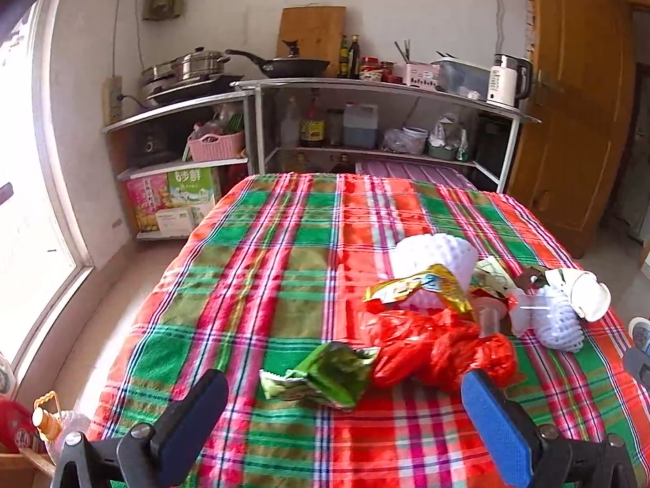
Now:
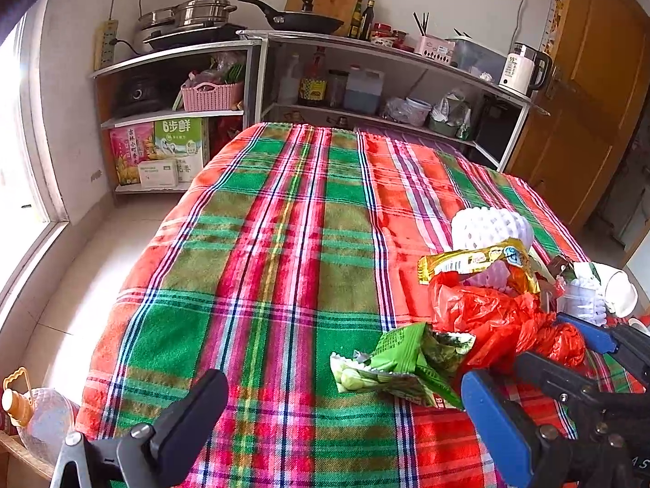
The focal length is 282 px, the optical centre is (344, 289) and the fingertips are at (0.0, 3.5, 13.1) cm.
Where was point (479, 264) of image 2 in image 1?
[400, 293]
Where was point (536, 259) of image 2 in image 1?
[498, 274]
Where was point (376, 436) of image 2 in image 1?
[297, 432]
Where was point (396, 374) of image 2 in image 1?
[297, 380]
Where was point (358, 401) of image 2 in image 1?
[287, 405]
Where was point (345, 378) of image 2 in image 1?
[267, 386]
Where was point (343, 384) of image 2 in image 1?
[268, 391]
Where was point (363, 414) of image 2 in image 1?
[289, 415]
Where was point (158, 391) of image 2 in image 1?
[150, 393]
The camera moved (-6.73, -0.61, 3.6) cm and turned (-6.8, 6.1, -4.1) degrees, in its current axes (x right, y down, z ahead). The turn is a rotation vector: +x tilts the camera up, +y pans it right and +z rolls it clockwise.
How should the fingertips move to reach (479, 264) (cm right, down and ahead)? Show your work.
Same point in image 1: (400, 293)
Lens distortion: too large to triangulate
Depth by eye ≈ 16.7 cm
Right of the camera ≈ 8.8 cm
Down from the camera ≈ -1.6 cm
Offset = (right, down, depth) - fingertips = (8.8, -1.6, 16.7) - (0.0, 3.5, 13.1) = (8.8, -5.1, 3.6) cm
Between the fingers? no
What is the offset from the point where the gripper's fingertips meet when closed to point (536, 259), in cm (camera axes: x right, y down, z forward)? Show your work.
Same point in image 1: (498, 274)
Lens distortion: too large to triangulate
Depth by eye ≈ 26.2 cm
Right of the camera ≈ 21.7 cm
Down from the camera ≈ -3.5 cm
Offset = (right, down, depth) - fingertips = (21.7, -3.5, 26.2) - (0.0, 3.5, 13.1) = (21.7, -7.0, 13.1) cm
Between the fingers? no
